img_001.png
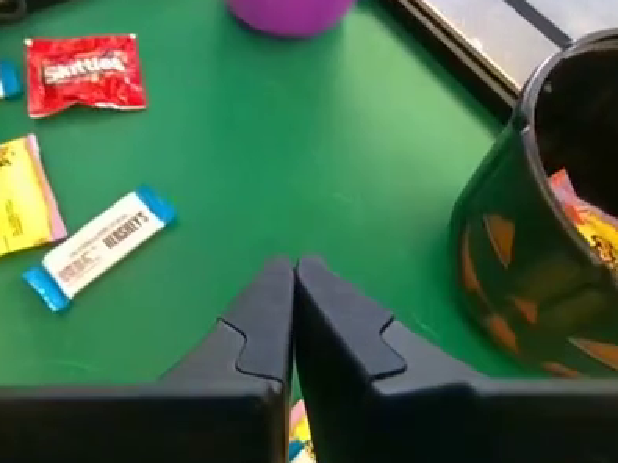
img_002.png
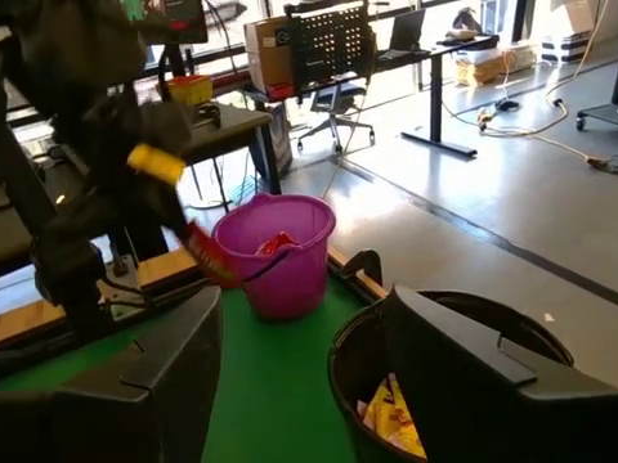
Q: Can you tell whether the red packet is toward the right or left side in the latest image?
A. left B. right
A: A.
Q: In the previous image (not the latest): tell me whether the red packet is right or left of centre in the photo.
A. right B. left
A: B.
